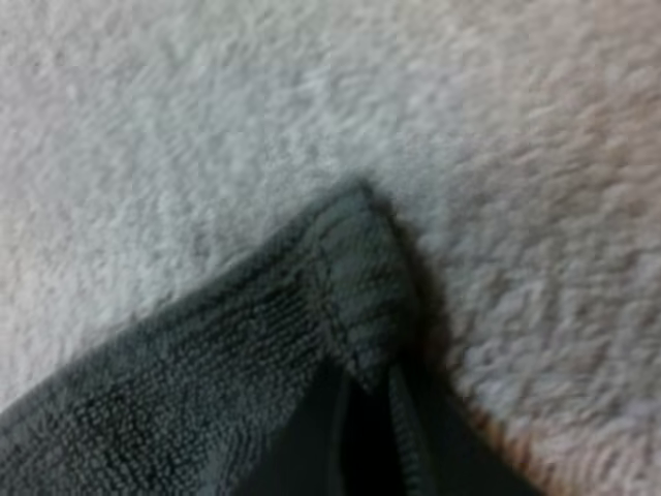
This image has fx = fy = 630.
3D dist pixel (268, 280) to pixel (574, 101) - 6 cm
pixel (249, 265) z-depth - 12 cm
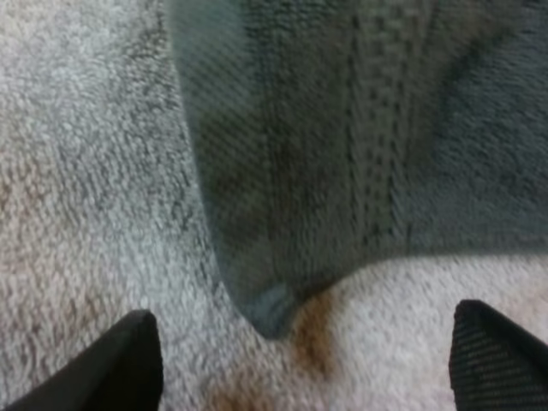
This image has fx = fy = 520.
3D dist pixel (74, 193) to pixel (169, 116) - 3 cm
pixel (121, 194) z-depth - 13 cm
